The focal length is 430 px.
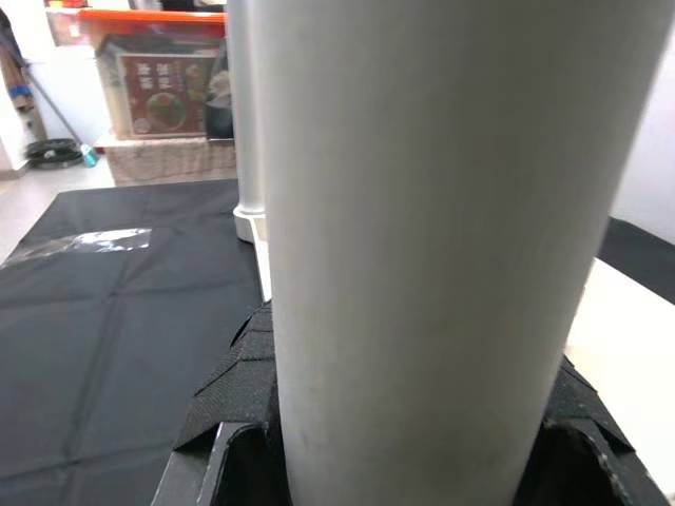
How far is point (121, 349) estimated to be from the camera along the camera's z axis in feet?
1.21

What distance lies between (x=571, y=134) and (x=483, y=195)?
1.1 centimetres

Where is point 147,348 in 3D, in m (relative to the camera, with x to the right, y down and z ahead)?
(-0.167, 0.088, 0.370)

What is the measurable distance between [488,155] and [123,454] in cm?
31.9

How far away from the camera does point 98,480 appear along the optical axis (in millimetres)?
265

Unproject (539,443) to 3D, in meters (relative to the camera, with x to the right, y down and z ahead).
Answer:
(0.030, 0.029, 0.064)

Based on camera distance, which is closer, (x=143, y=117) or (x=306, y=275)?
(x=306, y=275)

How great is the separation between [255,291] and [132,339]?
0.13 m

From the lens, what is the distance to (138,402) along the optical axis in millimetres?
318

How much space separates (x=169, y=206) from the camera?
643 millimetres

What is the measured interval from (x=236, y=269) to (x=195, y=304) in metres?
0.07

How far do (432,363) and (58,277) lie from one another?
521mm

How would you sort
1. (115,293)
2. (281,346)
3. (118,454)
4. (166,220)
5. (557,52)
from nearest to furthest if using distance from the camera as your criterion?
(557,52), (281,346), (118,454), (115,293), (166,220)

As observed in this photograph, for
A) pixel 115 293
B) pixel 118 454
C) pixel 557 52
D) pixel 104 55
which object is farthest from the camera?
pixel 104 55

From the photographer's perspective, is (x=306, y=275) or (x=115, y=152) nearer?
(x=306, y=275)

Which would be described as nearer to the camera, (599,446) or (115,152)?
(599,446)

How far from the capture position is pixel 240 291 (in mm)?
448

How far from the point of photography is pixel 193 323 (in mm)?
402

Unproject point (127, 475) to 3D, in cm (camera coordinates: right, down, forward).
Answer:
(-13.3, 14.3, 26.7)

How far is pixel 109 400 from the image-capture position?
320mm

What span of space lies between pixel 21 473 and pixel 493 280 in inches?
13.30

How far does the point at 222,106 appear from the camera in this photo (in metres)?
1.02

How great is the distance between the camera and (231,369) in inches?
2.79
